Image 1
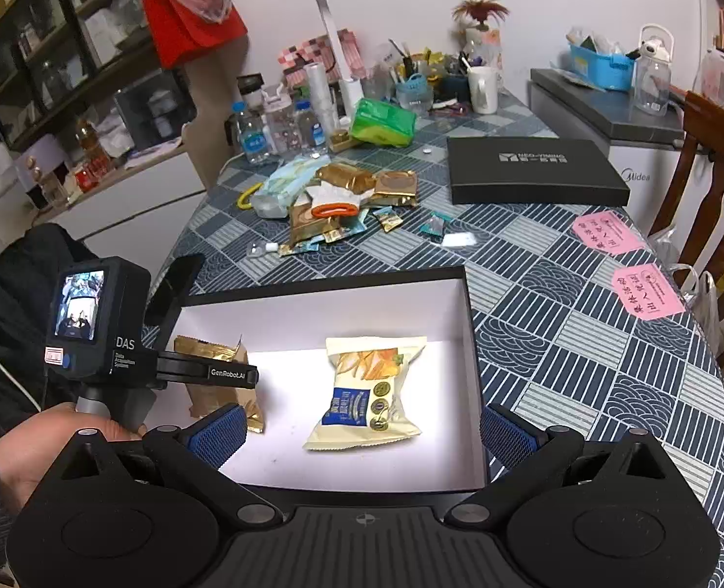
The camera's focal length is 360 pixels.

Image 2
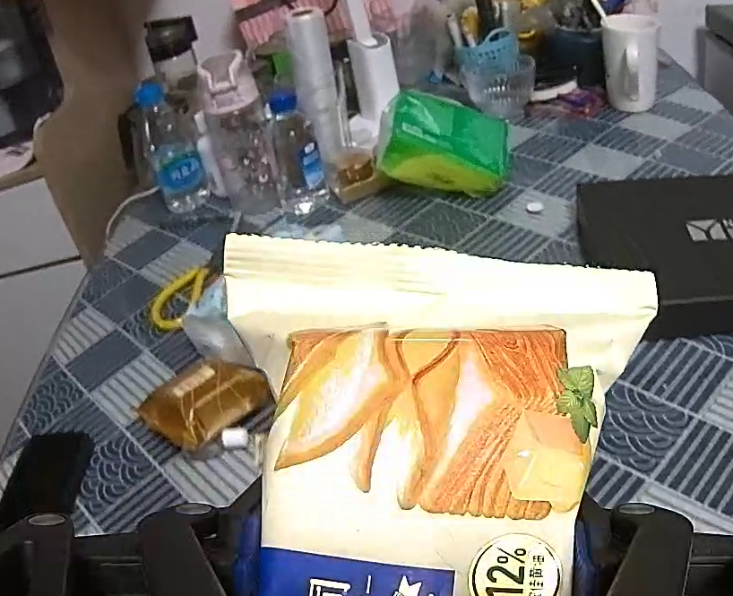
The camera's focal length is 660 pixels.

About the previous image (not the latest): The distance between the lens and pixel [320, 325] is 40.4 cm.
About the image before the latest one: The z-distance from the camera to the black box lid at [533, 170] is 56.8 cm.
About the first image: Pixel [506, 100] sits 94.3 cm from the camera.
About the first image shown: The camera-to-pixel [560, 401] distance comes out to 33.4 cm.
